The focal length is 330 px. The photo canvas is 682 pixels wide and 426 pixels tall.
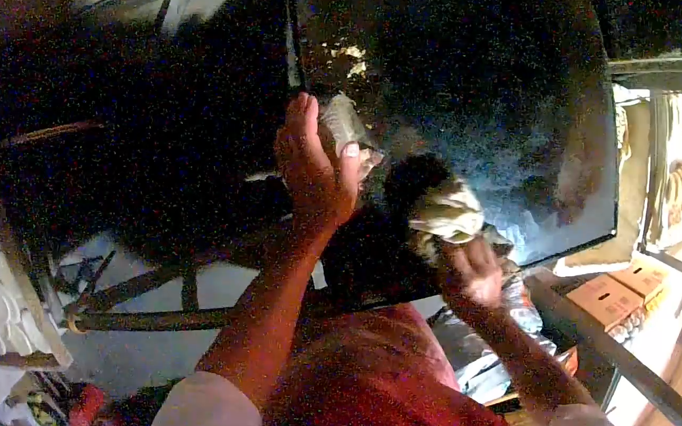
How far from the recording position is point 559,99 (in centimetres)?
45.4

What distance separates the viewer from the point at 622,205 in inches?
29.44

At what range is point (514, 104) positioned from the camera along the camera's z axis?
0.453 meters

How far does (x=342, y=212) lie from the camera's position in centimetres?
39.4

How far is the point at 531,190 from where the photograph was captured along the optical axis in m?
0.486

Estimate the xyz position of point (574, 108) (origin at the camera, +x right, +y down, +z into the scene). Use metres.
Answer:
(0.423, -0.185, 0.456)

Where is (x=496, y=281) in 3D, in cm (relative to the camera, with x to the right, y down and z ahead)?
(22.3, 10.2, 42.7)

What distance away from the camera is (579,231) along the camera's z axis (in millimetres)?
512

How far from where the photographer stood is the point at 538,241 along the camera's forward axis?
0.509 metres

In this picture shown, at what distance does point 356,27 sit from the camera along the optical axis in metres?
0.416

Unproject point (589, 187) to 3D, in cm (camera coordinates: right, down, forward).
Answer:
(47.7, -4.1, 49.2)

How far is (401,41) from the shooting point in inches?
16.58
